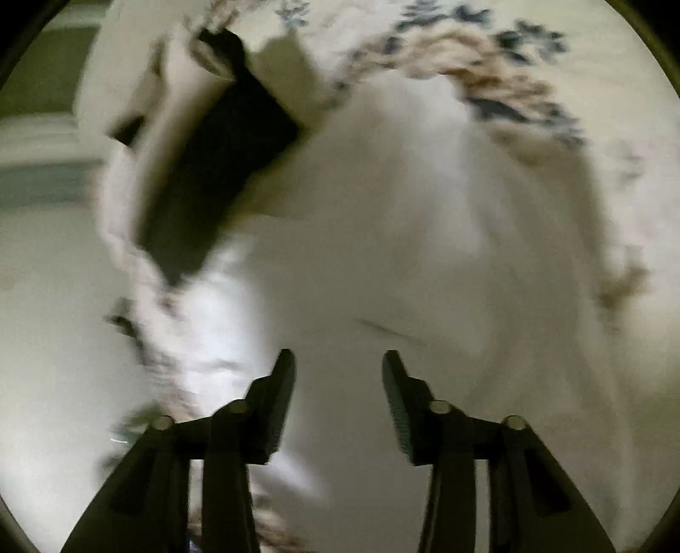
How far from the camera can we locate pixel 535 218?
0.092 metres

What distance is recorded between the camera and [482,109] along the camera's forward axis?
0.316 ft

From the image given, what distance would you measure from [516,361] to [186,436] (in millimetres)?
141

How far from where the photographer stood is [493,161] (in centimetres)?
10.1

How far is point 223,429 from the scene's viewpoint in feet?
0.200

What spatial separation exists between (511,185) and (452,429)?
0.357ft

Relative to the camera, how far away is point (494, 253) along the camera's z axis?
10.7cm

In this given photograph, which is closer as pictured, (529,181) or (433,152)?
(529,181)

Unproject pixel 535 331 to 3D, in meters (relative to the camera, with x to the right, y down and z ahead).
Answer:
(0.095, 0.020, 0.096)

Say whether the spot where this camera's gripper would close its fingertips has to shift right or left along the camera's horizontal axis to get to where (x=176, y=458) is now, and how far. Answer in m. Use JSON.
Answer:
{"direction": "left", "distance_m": 0.046}

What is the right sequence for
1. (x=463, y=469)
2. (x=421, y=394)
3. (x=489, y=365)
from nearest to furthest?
(x=463, y=469), (x=421, y=394), (x=489, y=365)

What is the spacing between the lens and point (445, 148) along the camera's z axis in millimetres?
120

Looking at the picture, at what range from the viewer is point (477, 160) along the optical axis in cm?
10.8

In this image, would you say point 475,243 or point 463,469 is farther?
point 475,243

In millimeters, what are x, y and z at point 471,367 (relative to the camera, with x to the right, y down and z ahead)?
(71, 41, 120)

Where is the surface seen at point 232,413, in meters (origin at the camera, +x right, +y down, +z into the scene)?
(-0.031, 0.038, 0.069)

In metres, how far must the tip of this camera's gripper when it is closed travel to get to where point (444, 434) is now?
0.076

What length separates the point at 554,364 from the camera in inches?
3.52

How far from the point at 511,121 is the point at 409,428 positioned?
0.467 feet

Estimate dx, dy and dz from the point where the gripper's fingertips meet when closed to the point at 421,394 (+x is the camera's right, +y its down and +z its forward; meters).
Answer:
(0.028, -0.001, -0.049)

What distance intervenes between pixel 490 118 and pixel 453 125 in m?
0.023

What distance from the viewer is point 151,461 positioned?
47 millimetres

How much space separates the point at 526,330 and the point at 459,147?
99 mm

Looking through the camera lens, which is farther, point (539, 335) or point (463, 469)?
point (539, 335)

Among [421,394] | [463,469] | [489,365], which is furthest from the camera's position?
[489,365]

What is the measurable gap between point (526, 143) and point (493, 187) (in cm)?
3.1
